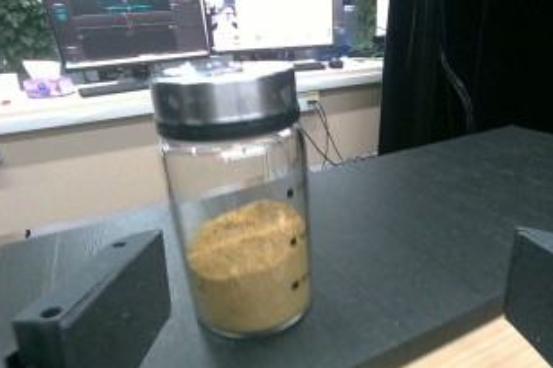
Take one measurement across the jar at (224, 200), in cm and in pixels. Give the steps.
Physical span ≈ 5.4 cm
Edges: (172, 208), (306, 189)
Span in the image = √((306 - 172)² + (208 - 189)²) = 135 px
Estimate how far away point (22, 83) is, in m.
1.679
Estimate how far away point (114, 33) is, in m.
1.861
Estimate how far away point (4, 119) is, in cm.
138.6
